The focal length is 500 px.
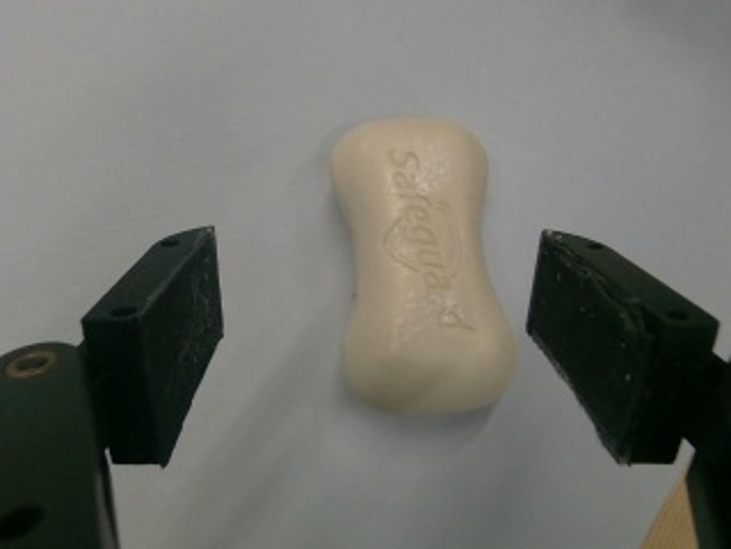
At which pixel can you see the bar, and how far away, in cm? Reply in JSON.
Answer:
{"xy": [421, 266], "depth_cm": 14.2}

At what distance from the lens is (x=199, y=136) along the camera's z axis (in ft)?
0.590

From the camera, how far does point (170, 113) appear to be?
18.1 cm

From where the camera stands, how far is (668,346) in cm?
7.4

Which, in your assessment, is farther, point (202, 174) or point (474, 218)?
point (202, 174)

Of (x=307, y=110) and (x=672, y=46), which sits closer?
(x=307, y=110)

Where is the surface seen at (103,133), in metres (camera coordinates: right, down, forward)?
(-0.096, -0.051, 0.177)

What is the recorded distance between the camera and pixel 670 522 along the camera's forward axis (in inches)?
6.22

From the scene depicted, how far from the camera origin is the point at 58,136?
0.574 ft

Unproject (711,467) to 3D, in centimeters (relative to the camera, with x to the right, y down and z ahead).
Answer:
(4.9, 2.7, 7.1)

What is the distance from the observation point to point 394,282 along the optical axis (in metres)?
0.140

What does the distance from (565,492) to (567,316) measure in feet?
0.297

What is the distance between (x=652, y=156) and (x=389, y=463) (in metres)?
0.154

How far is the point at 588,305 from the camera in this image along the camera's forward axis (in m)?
0.090

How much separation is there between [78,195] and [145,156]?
2.7 centimetres

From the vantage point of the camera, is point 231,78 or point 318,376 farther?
point 231,78

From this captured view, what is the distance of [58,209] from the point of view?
16.8 centimetres

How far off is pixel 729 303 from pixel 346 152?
14.9 centimetres
